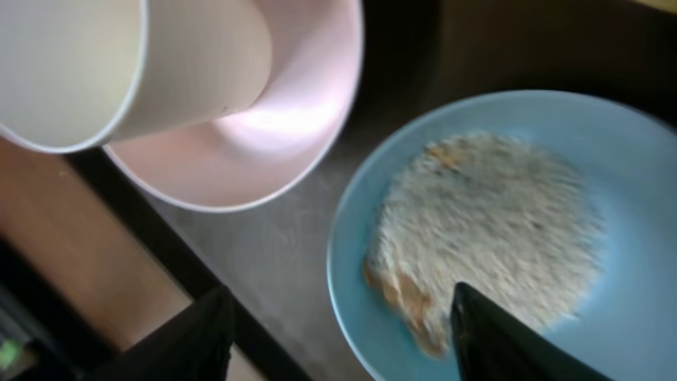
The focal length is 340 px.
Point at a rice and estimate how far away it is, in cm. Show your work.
Position in the image: (488, 221)
Edges: (364, 266), (590, 211)
Size in the image = sqrt((590 - 364)^2 + (266 - 211)^2) = 233 px
True size ≈ 10.2 cm
Depth = focal length * true size / size in the image = 340 * 10.2 / 233 = 14.9 cm
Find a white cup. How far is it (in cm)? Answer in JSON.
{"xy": [170, 64], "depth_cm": 9.4}
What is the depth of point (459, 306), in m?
0.083
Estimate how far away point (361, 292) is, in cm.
16.8
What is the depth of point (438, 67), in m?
0.146
